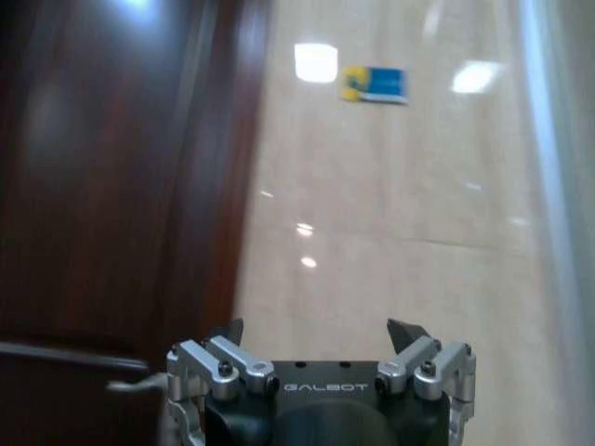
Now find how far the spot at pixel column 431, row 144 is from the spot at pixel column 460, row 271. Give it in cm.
18.2 cm
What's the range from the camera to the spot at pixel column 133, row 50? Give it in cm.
78.2 cm
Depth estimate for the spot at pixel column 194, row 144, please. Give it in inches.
27.4 in
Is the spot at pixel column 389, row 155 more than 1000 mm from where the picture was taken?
no
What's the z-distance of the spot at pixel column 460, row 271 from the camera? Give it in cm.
49.6 cm
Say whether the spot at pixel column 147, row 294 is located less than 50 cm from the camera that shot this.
no
